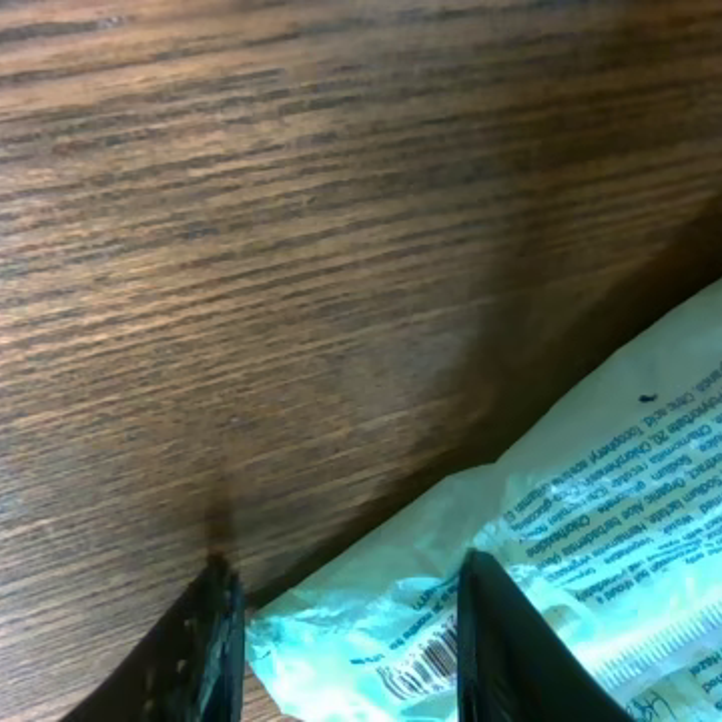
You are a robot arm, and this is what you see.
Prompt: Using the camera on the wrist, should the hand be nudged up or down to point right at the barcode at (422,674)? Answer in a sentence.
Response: Head down to aim at the barcode at (422,674).

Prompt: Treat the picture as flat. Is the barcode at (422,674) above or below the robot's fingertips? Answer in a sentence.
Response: The barcode at (422,674) appears below the robot's fingertips in the picture.

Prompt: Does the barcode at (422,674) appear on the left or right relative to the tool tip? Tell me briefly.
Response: Going by the photo, right.

